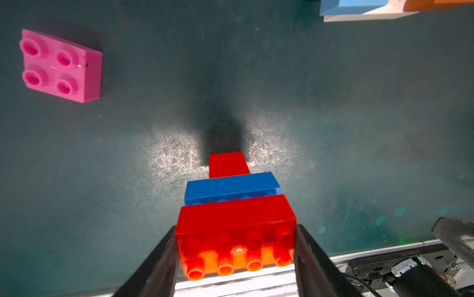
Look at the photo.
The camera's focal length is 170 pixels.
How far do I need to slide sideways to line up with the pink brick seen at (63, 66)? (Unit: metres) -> Left 0.107 metres
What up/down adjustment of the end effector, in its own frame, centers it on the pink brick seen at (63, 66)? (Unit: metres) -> Up 0.082 metres
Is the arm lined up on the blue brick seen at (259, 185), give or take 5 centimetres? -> Yes
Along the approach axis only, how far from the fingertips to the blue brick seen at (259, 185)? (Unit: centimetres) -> Roughly 1.9 centimetres
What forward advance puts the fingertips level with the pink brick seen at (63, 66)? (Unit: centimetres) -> Roughly 5.0 centimetres
